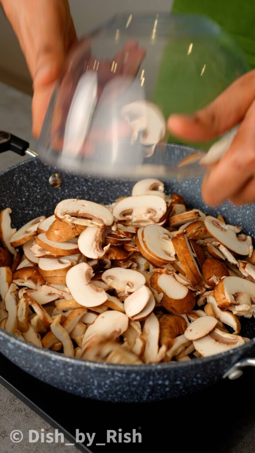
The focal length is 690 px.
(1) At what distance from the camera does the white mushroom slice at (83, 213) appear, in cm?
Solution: about 57.8 cm
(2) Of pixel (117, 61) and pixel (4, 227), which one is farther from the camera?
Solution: pixel (4, 227)
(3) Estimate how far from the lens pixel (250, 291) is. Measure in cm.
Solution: about 55.3 cm
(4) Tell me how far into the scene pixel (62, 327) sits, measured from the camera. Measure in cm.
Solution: about 51.3 cm
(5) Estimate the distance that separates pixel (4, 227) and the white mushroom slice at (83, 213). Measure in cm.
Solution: about 8.4 cm
